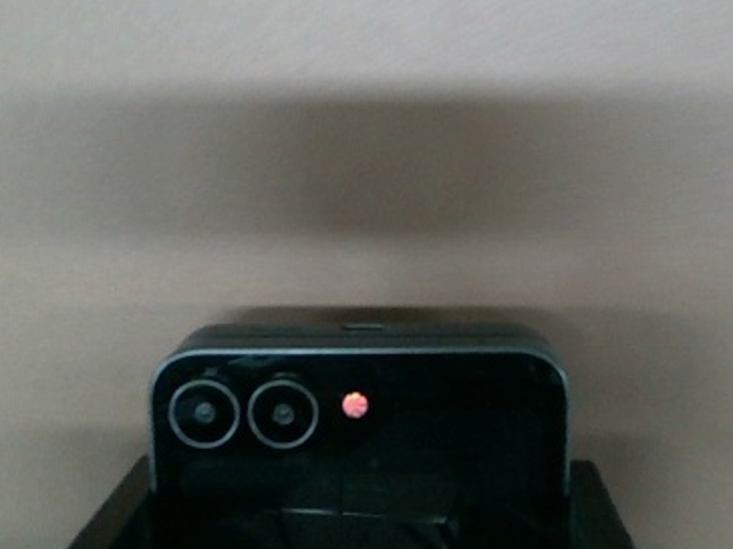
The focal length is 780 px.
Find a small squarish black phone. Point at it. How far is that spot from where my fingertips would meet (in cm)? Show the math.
Where the fingertips would meet: at (366, 488), depth: about 16.4 cm
Small squarish black phone: at (361, 497), depth: about 13.8 cm
Forward = object depth - fingertip depth = 13.8 - 16.4 = -2.6 cm
Right of the fingertips: about 0.1 cm
Down from the fingertips: about -0.8 cm
Distance = sqrt(forward^2 + right^2 + down^2) = sqrt((-2.6)^2 + 0.1^2 + (-0.8)^2) = 2.7 cm
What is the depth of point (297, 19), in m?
0.150
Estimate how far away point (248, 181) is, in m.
0.157
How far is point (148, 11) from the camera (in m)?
0.150
